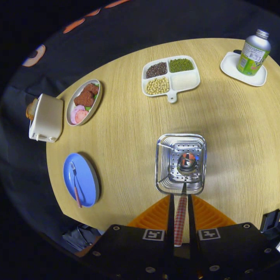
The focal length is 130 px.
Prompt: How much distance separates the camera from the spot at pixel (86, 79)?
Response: The estimated depth of the spot at pixel (86, 79) from the camera is 20 inches.

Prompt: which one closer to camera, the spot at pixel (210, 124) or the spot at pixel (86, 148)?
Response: For the spot at pixel (210, 124) versus the spot at pixel (86, 148), closer to the camera is the spot at pixel (210, 124).

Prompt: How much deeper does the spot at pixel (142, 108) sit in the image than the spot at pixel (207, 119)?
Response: The spot at pixel (142, 108) is farther from the camera than the spot at pixel (207, 119) by 3 inches.

